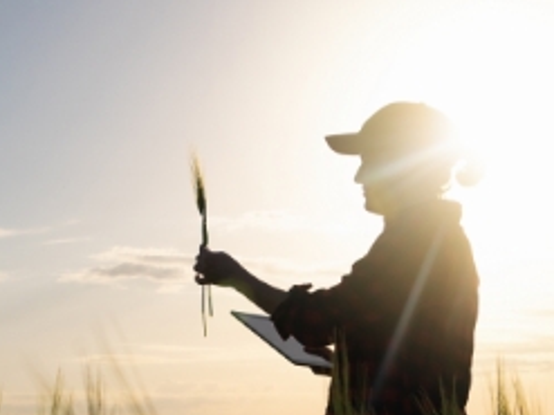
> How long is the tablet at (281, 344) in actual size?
0.25 meters.
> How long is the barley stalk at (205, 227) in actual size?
0.39 meters.
